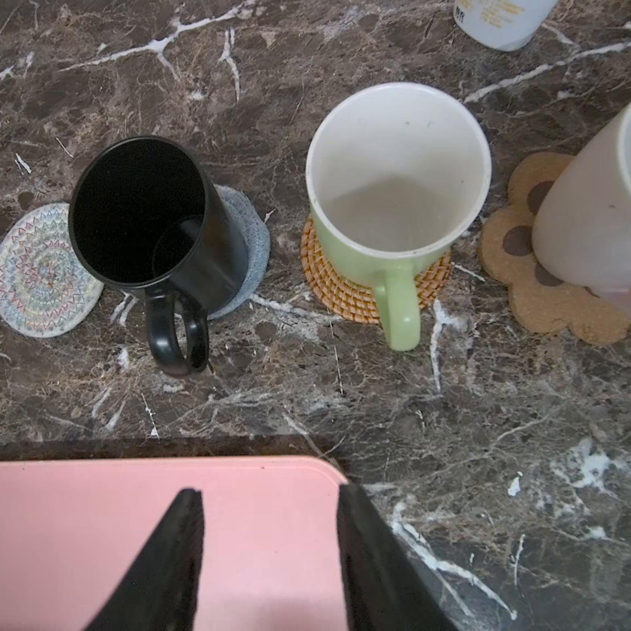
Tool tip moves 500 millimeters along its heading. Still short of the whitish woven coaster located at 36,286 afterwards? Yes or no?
no
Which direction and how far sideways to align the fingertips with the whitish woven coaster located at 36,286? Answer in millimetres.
left: 196 millimeters
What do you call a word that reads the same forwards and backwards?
A palindrome
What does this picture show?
It shows several mugs and coasters on a dark marbled surface, with a pink tray and a pair of gripper fingers at the bottom.
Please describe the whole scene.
A black mug, a light green mug with a white inside and a pale cup partly cut off at the right stand on coasters on a brown marbled surface with white veins. A round patterned coaster lies at the left, and part of a white container shows at the top. Dark gripper fingers reach in from the bottom, over and beside a pink tray.
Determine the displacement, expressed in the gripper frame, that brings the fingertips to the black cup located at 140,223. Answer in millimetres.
left: 92 millimeters, up: 12 millimeters, forward: 193 millimeters
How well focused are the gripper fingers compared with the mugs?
The gripper fingers look blurry, while the mugs are fairly sharp.
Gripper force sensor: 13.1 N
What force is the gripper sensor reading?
13.1 N
